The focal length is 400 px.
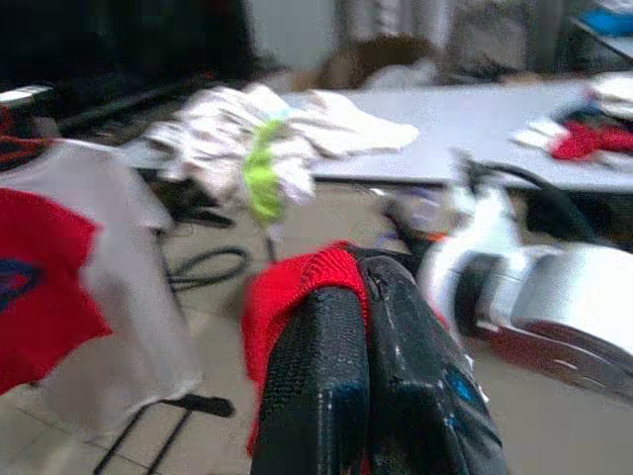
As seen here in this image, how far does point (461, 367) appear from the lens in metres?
0.063

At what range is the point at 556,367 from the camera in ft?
0.596

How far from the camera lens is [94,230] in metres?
0.722

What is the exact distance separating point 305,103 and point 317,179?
18.5 cm

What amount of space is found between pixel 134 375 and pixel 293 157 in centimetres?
75.1

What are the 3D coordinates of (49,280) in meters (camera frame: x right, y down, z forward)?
(-0.492, 0.072, 0.711)

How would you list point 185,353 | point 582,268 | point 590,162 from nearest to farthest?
1. point 582,268
2. point 590,162
3. point 185,353

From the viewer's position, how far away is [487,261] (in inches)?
8.50

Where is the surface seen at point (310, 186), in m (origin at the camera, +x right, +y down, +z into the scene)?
(-0.024, -0.099, 0.742)

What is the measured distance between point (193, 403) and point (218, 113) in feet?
2.666

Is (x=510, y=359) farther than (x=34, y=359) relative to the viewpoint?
No

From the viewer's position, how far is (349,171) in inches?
29.53

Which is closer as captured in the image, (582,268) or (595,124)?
(582,268)

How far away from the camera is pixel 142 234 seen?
2.909 ft

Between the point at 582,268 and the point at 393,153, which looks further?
the point at 393,153

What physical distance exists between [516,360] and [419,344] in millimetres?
163

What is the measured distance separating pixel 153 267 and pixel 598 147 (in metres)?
0.934

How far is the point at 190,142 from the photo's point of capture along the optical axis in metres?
0.832

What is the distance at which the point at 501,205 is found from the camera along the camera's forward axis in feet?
0.816

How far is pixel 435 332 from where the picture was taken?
0.067 metres

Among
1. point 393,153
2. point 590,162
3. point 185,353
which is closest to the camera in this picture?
point 590,162

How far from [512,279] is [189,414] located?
1154mm

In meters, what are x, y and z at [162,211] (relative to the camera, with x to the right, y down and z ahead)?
(-0.360, -0.065, 0.891)
